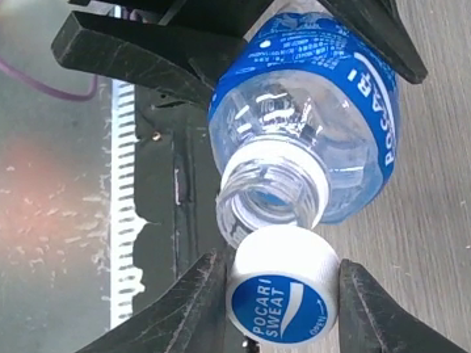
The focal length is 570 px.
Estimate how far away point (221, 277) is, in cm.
13.3
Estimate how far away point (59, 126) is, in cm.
58.4
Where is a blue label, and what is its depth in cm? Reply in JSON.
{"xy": [280, 309], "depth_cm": 13.8}
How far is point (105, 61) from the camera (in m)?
0.220
